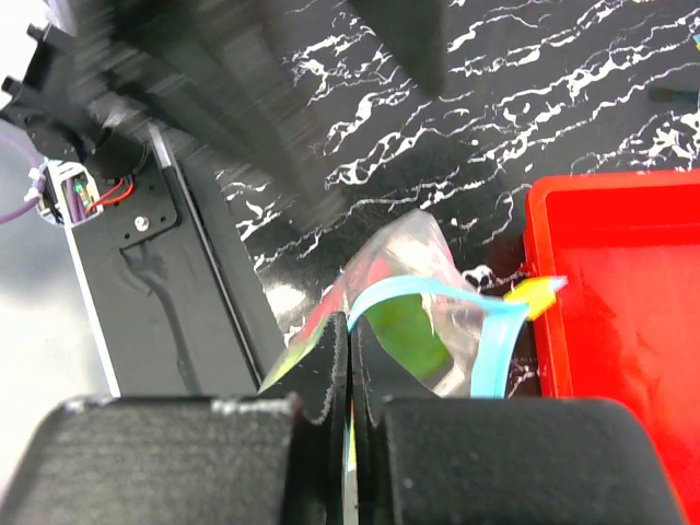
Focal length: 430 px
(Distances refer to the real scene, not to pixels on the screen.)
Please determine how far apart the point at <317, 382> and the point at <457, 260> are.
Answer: about 13.3 inches
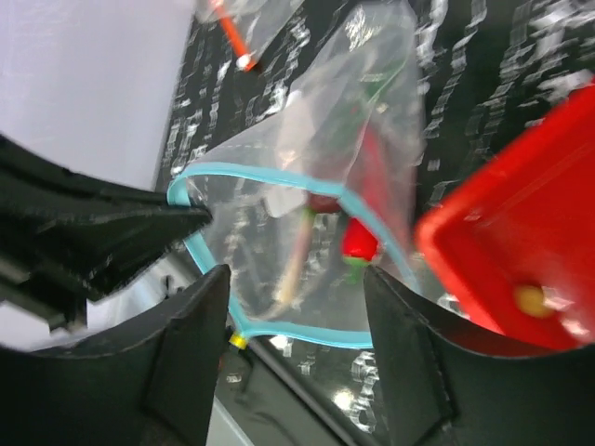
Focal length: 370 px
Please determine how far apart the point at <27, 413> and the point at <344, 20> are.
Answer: about 17.1 inches
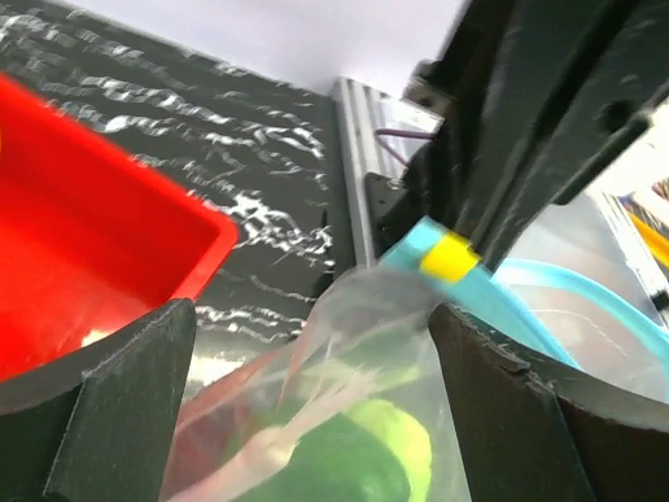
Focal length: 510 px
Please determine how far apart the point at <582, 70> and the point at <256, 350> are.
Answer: about 13.2 inches
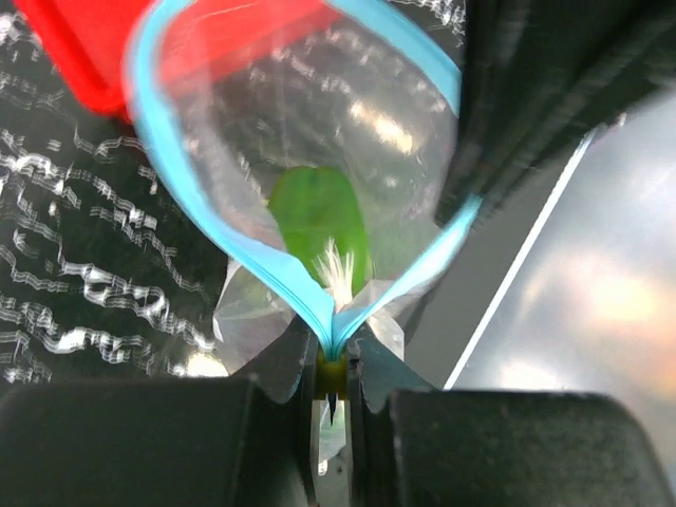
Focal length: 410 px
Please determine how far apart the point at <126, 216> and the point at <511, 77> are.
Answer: about 14.9 inches
